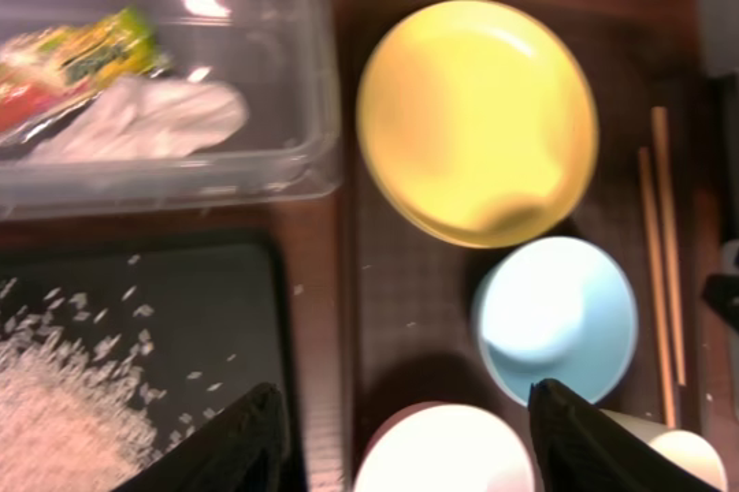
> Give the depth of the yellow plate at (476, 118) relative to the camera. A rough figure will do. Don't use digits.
thirty-four centimetres
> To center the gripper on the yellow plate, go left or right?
right
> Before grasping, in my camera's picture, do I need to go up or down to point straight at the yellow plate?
up
